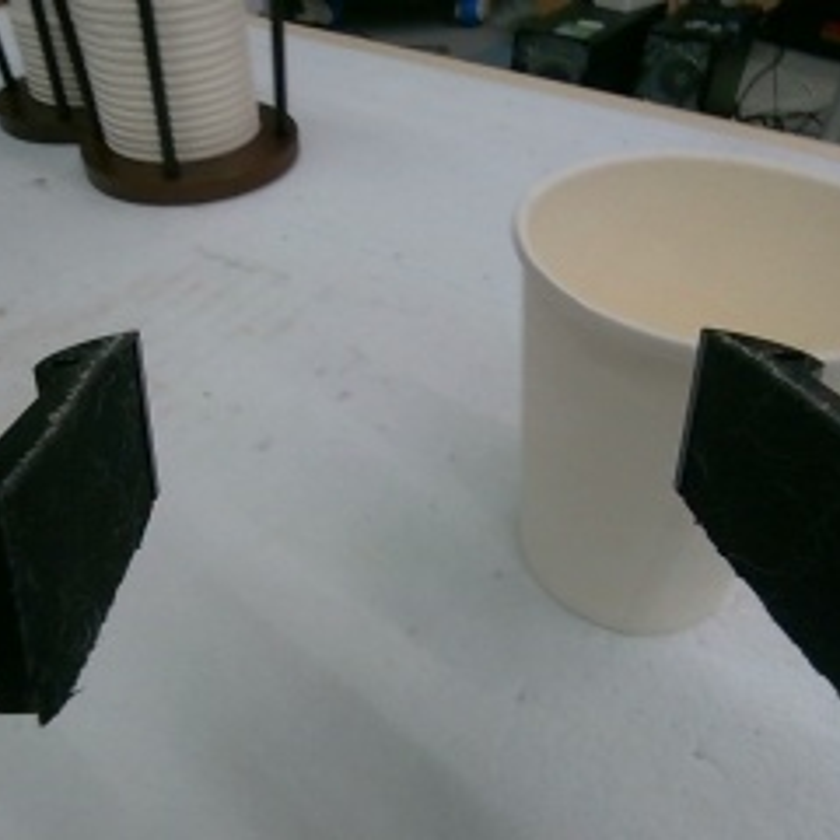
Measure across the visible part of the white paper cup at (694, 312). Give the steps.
Physical size ≈ 9.7 cm
Edges: (522, 526), (803, 177)
Size in the image = √((803 - 522)² + (526 - 177)²) = 448 px
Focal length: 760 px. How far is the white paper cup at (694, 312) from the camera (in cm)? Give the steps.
Distance from the camera = focal length · physical size / size in the image = 760 · 9.7 / 448 = 16.5 cm
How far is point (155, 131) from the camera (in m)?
0.34
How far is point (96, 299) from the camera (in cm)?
29.1
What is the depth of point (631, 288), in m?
0.17
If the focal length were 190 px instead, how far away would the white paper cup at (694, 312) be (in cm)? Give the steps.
Distance from the camera = focal length · physical size / size in the image = 190 · 9.7 / 448 = 4.1 cm
